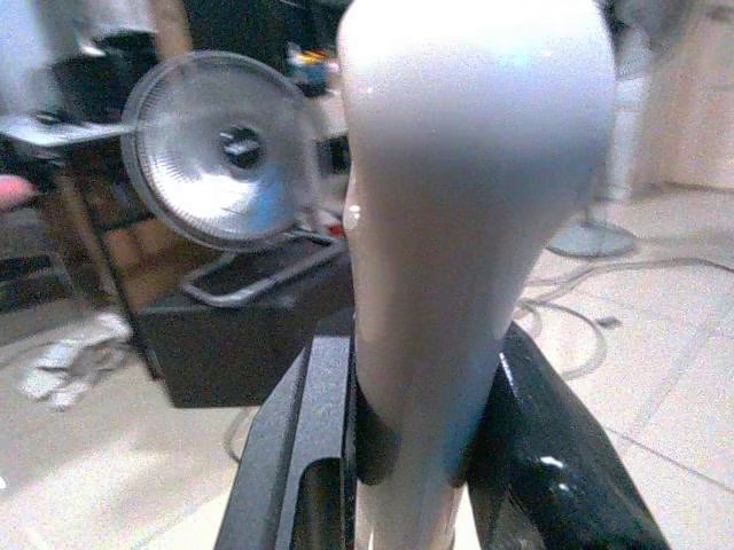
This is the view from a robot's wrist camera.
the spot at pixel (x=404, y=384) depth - 61 mm
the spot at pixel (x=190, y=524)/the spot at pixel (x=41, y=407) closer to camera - The spot at pixel (x=190, y=524)
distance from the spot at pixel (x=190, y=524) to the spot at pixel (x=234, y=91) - 861 mm
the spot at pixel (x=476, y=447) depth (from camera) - 73 mm
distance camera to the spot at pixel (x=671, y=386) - 1032 mm
